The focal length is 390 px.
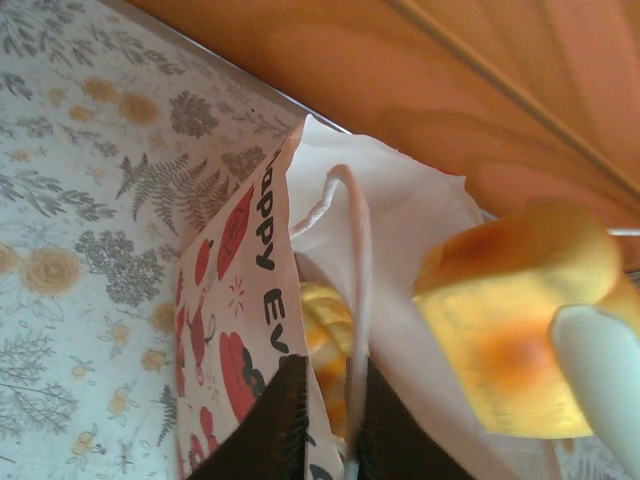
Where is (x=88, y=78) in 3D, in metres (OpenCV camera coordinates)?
(-0.243, -0.168, 0.405)

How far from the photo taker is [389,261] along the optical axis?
0.938 feet

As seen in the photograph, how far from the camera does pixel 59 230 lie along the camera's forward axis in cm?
34.5

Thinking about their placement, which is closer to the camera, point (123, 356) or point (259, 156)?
point (123, 356)

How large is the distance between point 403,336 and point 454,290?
0.149m

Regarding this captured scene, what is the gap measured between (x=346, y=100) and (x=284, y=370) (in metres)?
0.544

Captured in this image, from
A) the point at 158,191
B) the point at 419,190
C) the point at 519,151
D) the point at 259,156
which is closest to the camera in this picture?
the point at 419,190

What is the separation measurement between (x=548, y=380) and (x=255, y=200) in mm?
154

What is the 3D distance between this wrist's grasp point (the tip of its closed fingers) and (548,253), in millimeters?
102

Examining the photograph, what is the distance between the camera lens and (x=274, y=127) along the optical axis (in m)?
0.518

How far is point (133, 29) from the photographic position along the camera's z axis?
0.452 meters

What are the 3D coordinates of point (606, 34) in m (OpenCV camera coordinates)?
(0.325, -0.232, 0.438)

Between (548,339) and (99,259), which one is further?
(99,259)

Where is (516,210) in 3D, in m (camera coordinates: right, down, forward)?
(0.374, -0.055, 0.742)

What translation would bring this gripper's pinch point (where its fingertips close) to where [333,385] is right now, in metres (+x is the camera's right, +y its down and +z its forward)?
(0.007, 0.066, 0.168)

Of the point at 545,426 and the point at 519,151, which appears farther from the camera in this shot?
the point at 519,151

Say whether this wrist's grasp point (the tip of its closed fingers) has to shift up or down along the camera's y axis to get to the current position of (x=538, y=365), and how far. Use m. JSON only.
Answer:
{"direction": "down", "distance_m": 0.020}

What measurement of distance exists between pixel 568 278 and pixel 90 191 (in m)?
0.390

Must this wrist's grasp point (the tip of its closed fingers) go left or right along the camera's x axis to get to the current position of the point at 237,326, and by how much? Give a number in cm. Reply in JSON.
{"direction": "left", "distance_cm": 4.3}

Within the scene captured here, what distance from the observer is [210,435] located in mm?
240

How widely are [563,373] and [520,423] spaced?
1.38 inches

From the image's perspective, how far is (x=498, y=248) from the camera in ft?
0.531

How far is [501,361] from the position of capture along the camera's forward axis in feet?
0.557

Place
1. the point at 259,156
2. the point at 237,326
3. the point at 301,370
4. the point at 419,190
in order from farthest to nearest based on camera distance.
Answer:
the point at 259,156 > the point at 419,190 > the point at 237,326 > the point at 301,370

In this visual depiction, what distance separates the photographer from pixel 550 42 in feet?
1.496

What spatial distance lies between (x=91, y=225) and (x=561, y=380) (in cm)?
37.9

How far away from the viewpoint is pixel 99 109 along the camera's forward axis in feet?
1.314
